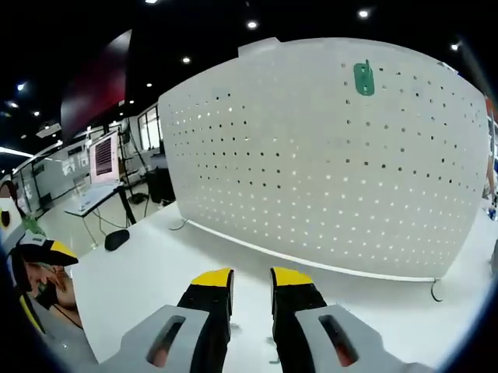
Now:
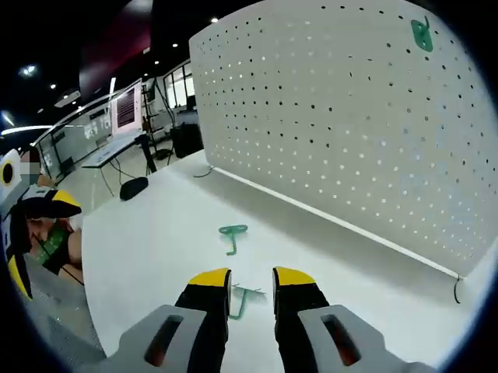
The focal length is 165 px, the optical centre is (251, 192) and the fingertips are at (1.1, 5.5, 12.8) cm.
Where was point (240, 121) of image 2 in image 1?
[211, 171]
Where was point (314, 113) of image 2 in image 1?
[279, 161]
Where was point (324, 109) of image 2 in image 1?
[288, 156]
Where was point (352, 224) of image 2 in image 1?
[325, 264]
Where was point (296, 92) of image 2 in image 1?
[261, 141]
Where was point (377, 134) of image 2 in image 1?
[339, 172]
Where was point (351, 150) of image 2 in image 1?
[315, 190]
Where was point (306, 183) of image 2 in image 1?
[277, 225]
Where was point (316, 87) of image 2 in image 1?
[278, 135]
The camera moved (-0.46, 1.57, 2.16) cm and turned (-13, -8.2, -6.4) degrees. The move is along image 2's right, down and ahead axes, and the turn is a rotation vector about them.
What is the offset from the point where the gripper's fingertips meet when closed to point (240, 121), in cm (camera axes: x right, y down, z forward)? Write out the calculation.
In image 1: (211, 171)
Lens distortion: small
With the camera's turn undone = (211, 171) rotated by (13, 8.2, 6.4) degrees = (239, 129)
Parallax in y = 129 − 121 = 8 px, too small to triangulate
Estimated depth ≈ 29.2 cm
Right of the camera ≈ -2.0 cm
Down from the camera ≈ -13.4 cm
Offset = (right, down, depth) − fingertips = (-2.0, -13.4, 29.2) − (1.1, 5.5, 12.8) = (-3.1, -18.9, 16.4) cm
If I closed now, would that point be between the fingertips? no
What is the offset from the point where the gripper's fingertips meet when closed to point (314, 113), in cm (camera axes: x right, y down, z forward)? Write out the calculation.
In image 1: (279, 161)
Lens distortion: too large to triangulate
Estimated depth ≈ 19.3 cm
Right of the camera ≈ 8.6 cm
Down from the camera ≈ -10.6 cm
Offset = (right, down, depth) − fingertips = (8.6, -10.6, 19.3) − (1.1, 5.5, 12.8) = (7.5, -16.1, 6.5) cm
If I closed now, would that point be between the fingertips? no
